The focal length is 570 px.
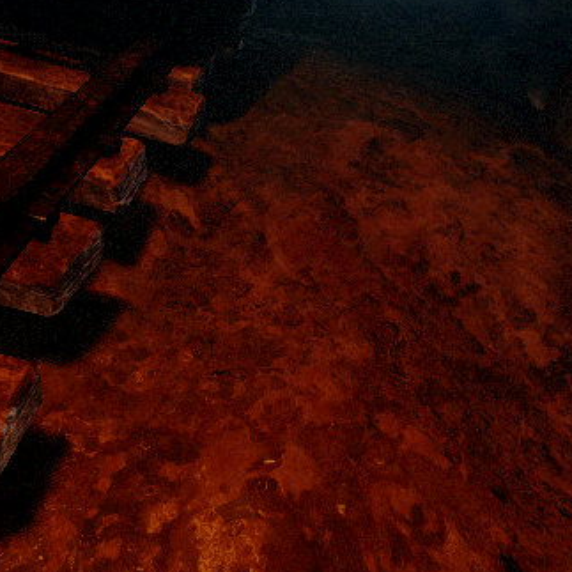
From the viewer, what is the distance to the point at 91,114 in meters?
1.43

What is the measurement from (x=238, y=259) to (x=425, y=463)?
860mm

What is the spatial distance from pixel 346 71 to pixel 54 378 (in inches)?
95.5

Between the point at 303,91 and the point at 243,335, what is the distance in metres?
1.60

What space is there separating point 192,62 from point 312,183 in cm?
62

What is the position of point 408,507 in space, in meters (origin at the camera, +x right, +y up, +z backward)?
(0.25, -0.45, -1.16)

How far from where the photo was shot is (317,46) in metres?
3.57

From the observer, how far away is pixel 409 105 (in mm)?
2660

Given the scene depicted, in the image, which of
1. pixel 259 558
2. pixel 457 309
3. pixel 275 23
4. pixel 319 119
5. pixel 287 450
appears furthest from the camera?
pixel 275 23

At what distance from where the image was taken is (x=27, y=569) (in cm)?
95

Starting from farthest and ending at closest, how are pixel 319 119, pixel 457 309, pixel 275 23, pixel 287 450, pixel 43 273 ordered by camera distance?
pixel 275 23 → pixel 319 119 → pixel 457 309 → pixel 287 450 → pixel 43 273

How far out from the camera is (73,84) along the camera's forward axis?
5.66 ft

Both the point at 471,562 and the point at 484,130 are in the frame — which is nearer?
the point at 471,562

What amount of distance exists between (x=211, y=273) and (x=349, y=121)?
3.76 feet

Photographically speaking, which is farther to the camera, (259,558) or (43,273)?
(43,273)

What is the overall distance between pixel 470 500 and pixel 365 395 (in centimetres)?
32

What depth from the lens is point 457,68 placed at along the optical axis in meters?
3.94

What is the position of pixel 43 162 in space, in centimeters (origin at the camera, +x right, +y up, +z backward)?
(-53, 27, -122)

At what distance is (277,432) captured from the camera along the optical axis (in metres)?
1.22

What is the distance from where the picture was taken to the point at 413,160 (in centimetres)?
230

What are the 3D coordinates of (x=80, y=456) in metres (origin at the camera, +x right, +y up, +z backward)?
(-0.41, -0.34, -1.12)

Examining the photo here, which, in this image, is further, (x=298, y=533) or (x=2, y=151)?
(x=2, y=151)

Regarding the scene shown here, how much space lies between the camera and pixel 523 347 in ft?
5.89
